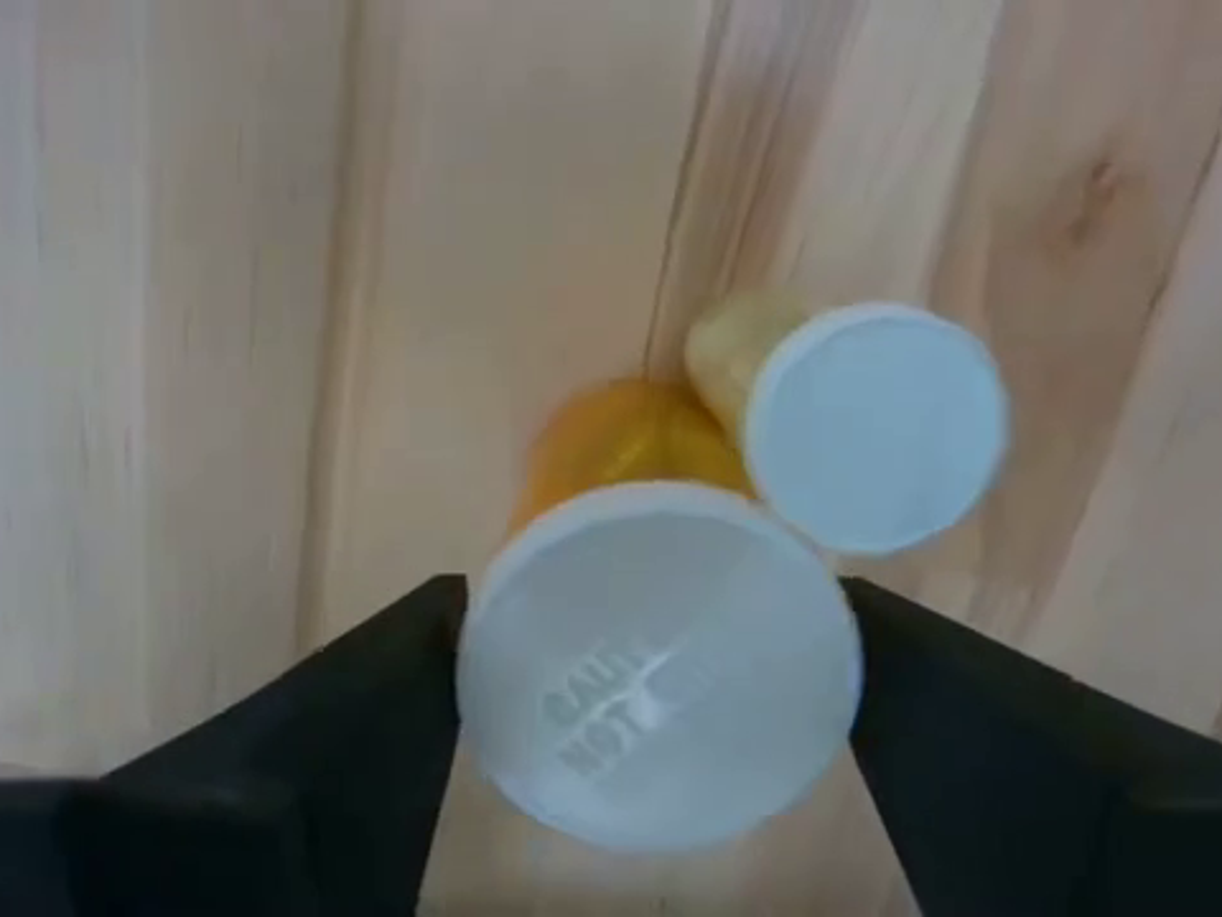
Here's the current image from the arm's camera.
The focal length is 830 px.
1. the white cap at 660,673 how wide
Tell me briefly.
The estimated width of the white cap at 660,673 is 4.2 cm.
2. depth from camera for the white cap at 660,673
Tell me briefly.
The white cap at 660,673 appears at a camera distance of 8.7 cm.
